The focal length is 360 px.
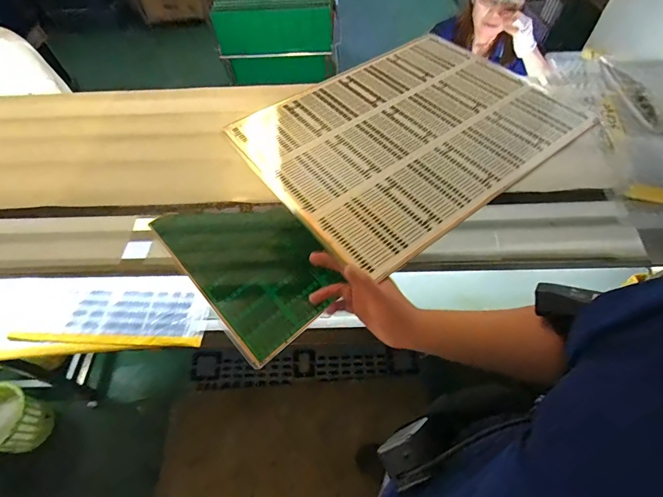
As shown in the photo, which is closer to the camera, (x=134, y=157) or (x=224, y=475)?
(x=134, y=157)

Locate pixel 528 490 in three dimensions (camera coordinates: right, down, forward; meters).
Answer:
(0.179, 0.219, 0.324)

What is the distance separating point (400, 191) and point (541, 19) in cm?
238.5

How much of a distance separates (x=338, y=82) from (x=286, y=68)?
1784 mm

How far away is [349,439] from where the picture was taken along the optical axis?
1345 mm

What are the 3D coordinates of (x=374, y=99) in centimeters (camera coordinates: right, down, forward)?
(8.1, -28.1, 67.6)

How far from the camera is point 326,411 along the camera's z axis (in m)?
1.430

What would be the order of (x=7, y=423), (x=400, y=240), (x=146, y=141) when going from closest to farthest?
(x=400, y=240), (x=146, y=141), (x=7, y=423)

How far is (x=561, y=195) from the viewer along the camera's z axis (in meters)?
0.560

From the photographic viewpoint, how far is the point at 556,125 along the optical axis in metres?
0.619

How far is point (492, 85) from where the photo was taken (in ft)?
2.247

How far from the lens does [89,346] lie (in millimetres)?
955

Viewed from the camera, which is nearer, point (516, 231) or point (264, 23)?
point (516, 231)

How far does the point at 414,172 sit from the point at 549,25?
233.8 cm

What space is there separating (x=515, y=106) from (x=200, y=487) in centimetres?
160.6

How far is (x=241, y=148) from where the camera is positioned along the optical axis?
606 mm

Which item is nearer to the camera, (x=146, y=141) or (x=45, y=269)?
(x=146, y=141)

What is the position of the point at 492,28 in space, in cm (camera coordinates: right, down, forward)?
(51.2, -69.9, 113.6)

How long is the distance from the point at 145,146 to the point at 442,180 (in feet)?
1.648

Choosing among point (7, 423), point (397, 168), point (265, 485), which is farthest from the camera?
point (7, 423)

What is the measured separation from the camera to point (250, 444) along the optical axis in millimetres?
1423

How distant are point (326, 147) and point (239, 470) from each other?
131.2 centimetres

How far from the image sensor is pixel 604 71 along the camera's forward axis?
2.321ft
